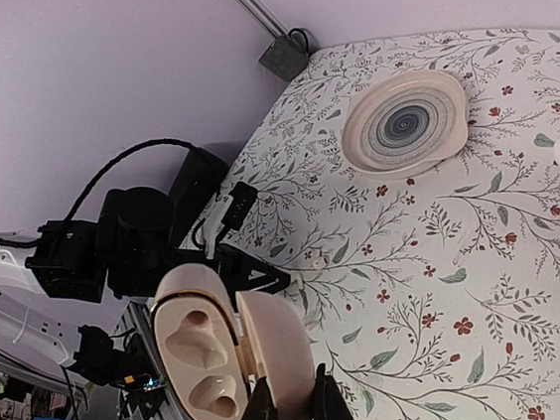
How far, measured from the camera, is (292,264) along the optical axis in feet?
1.46

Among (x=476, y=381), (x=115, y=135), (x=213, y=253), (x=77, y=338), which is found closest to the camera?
(x=476, y=381)

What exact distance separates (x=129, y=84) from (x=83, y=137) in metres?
0.14

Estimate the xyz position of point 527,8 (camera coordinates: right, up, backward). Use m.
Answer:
(0.346, 0.288, -0.329)

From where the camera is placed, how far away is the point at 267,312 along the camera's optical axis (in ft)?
0.30

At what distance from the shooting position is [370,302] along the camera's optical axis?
1.107ft

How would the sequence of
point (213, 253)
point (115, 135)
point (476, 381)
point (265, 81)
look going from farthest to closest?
point (265, 81) → point (115, 135) → point (213, 253) → point (476, 381)

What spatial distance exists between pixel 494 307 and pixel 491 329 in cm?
2.0

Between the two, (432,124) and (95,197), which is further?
(95,197)

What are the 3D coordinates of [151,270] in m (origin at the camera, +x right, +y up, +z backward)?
(-0.126, -0.058, -0.311)

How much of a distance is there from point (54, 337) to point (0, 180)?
0.35 m

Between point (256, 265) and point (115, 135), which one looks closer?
point (256, 265)

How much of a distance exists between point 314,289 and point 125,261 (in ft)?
0.72

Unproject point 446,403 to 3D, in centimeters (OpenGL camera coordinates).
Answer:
(14.0, -16.4, -23.0)

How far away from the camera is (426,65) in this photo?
466 millimetres

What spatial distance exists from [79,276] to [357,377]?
29.1 centimetres

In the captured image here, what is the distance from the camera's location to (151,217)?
29.3 cm

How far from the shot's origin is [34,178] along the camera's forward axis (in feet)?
1.84

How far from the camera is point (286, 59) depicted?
722mm

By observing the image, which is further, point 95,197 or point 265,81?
point 265,81

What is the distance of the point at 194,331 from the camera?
96 millimetres

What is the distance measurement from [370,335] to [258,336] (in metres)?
0.27

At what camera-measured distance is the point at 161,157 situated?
70.5 centimetres
